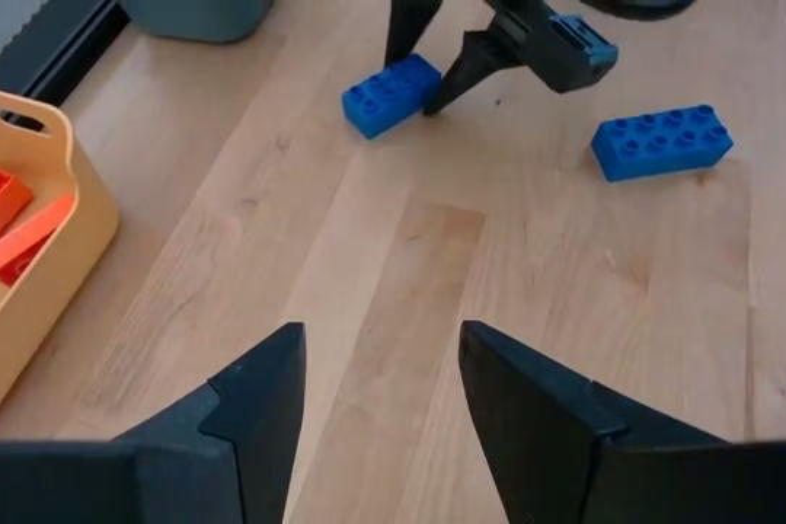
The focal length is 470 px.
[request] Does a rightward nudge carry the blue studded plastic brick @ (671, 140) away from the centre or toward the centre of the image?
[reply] Away from the centre.
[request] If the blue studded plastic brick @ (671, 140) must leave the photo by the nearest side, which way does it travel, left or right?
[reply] Right.
